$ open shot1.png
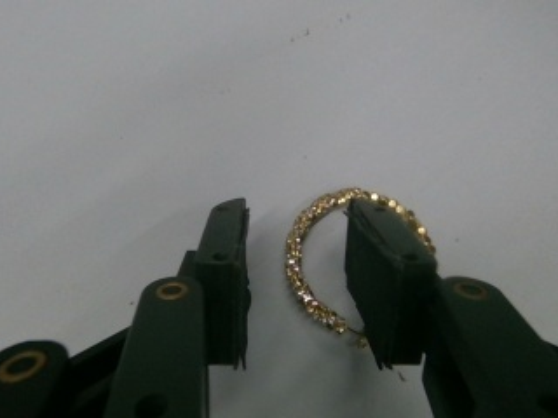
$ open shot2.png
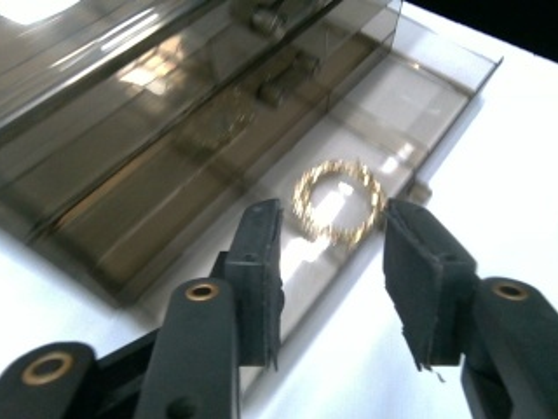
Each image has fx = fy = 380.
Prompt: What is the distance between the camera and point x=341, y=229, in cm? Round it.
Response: approximately 18 centimeters

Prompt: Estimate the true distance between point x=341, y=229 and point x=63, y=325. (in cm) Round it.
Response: approximately 13 centimeters

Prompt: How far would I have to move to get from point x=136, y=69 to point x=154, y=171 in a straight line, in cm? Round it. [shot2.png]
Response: approximately 4 centimeters

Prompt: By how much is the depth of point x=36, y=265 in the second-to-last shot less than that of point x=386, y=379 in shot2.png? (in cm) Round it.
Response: 4 centimeters

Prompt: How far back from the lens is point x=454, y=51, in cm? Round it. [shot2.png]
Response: approximately 25 centimeters

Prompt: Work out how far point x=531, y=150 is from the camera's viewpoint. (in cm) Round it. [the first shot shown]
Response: approximately 13 centimeters

